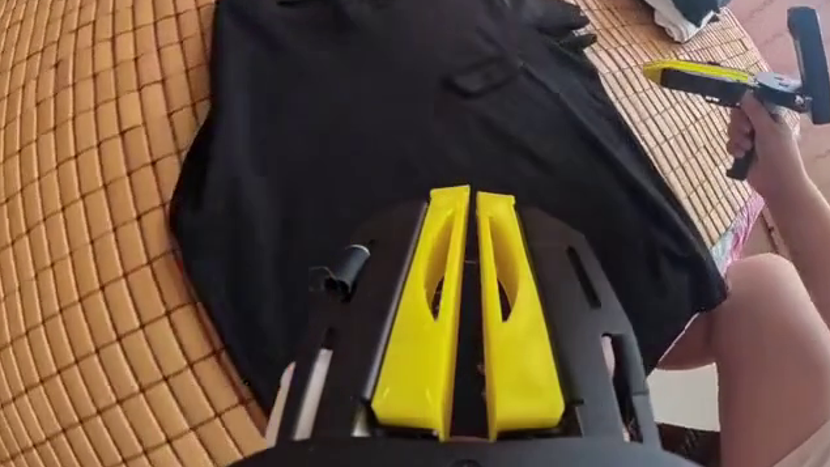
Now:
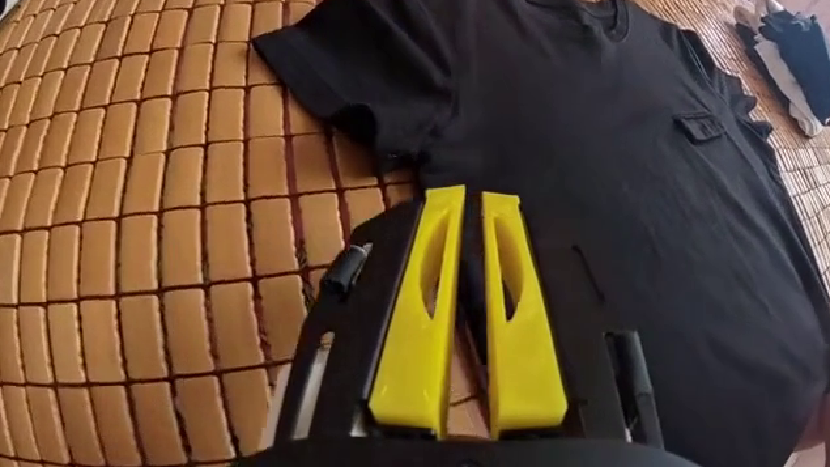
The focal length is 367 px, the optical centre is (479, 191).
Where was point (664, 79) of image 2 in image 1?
[446, 34]
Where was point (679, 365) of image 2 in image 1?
hidden
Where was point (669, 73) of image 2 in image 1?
[456, 25]
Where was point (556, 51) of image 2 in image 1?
[302, 54]
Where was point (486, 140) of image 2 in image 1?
[221, 179]
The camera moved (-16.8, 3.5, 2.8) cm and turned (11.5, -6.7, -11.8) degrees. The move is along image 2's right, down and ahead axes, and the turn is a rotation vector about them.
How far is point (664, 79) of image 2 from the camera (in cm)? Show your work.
Match in image 1: (446, 34)
Lens distortion: too large to triangulate
Depth by eye ≈ 36.5 cm
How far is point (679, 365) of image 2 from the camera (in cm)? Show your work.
Match in image 1: hidden, so can't triangulate
Depth by eye ≈ 21.0 cm
